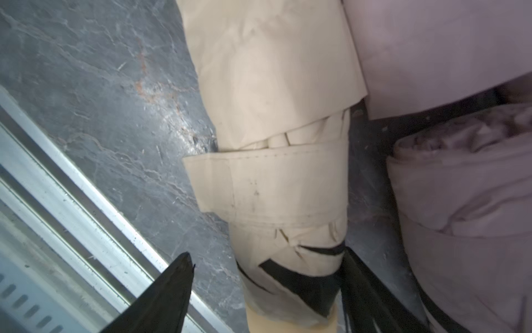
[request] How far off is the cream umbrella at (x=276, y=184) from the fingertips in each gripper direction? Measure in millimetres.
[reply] right: 5 millimeters, then up: 47 millimeters, then forward: 0 millimeters
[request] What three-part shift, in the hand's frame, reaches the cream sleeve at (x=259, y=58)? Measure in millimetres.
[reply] left: 2 millimeters, then up: 89 millimeters, then forward: 15 millimeters
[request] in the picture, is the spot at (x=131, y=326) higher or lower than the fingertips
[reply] lower
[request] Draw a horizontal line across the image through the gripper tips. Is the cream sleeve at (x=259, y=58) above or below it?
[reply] above
